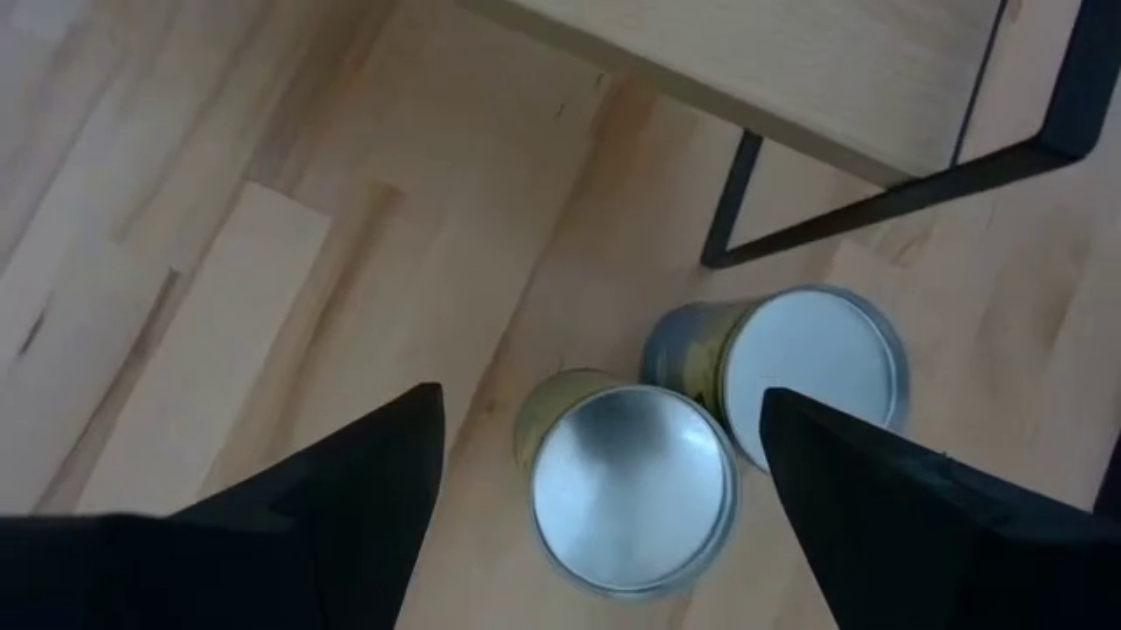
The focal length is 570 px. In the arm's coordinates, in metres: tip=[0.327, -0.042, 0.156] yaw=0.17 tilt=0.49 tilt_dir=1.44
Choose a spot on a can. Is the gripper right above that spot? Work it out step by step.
Can: at (624, 455)
Spot straight below the gripper: (560, 405)
Error right in the image ≈ 0.021 m
Error up in the image ≈ -0.016 m
Image right, in the arm's axes = (cos(yaw), sin(yaw)) = (cos(0.17), sin(0.17)) = (0.986, 0.169)
Image up, in the arm's axes = (-sin(yaw), cos(yaw)) = (-0.169, 0.986)
Move = error right × image right + error up × image up = 0.021 × (0.986, 0.169) + (-0.016) × (-0.169, 0.986) = (0.023, -0.012) m
New position = tip + move = (0.327, -0.042) + (0.023, -0.012) = (0.350, -0.054) m
Distance to move = √(0.023² + (-0.012)²) = 0.026 m
Lined up (within 0.02 m)? 0.026 ≥ 0.02, so no
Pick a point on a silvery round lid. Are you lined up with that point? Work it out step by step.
Silvery round lid: at (815, 347)
Spot straight below the gripper: (560, 405)
Error right in the image ≈ 0.086 m
Error up in the image ≈ 0.020 m
Image right, in the arm's axes = (cos(yaw), sin(yaw)) = (cos(0.17), sin(0.17)) = (0.986, 0.169)
Image up, in the arm's axes = (-sin(yaw), cos(yaw)) = (-0.169, 0.986)
Move = error right × image right + error up × image up = 0.086 × (0.986, 0.169) + 0.020 × (-0.169, 0.986) = (0.081, 0.034) m
New position = tip + move = (0.327, -0.042) + (0.081, 0.034) = (0.408, -0.008) m
Distance to move = √(0.081² + 0.034²) = 0.088 m
Lined up (within 0.02 m)? 0.088 ≥ 0.02, so no
